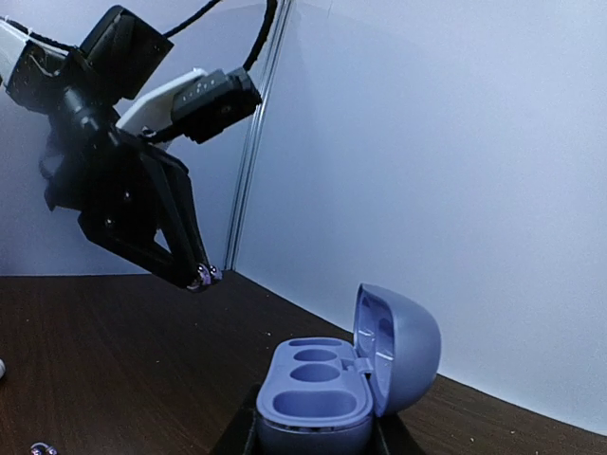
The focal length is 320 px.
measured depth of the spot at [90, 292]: 55.2 cm
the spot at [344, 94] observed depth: 76.7 cm
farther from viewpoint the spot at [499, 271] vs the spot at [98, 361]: The spot at [499, 271]
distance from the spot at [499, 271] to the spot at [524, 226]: 9.6 cm
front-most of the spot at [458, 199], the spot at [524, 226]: The spot at [524, 226]
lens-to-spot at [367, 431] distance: 6.1 cm
